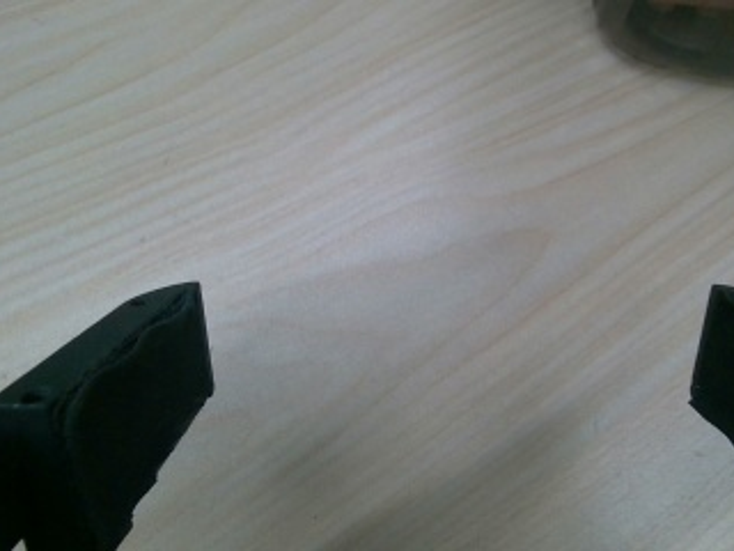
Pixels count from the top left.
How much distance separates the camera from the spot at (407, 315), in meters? The depth is 0.134 meters.
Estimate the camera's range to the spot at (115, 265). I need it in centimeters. Looks like 14.5 centimeters.
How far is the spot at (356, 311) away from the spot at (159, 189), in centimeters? Close to 7.1 centimeters.
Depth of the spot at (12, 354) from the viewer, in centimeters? It's 13.6 centimeters away.
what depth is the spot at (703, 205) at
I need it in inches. The depth is 5.6 inches.
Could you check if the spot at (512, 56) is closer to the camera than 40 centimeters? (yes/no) yes
